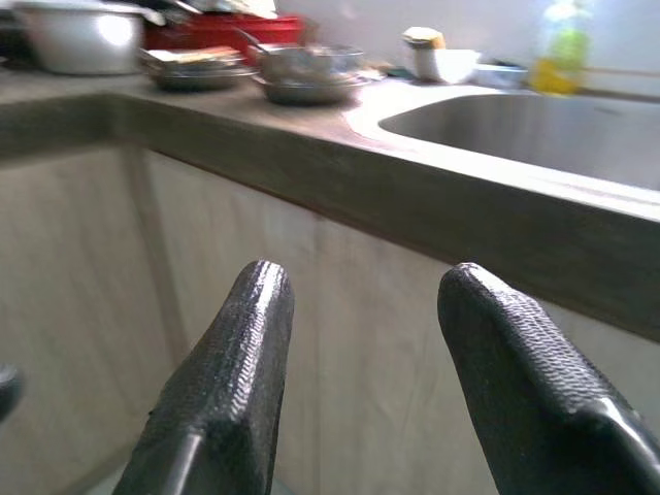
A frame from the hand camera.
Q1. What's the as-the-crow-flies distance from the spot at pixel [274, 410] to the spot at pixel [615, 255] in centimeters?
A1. About 28.4cm.

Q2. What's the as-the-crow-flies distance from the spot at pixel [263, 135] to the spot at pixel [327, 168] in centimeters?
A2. About 9.6cm.

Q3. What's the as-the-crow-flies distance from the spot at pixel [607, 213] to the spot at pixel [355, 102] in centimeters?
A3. About 40.2cm.

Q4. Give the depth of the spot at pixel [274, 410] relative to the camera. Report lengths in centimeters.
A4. About 7.4cm.

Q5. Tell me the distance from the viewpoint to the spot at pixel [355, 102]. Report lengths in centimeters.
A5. About 59.9cm.

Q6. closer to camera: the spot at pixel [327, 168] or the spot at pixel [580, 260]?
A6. The spot at pixel [580, 260].

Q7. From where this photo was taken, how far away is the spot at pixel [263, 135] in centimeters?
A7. About 46.6cm.

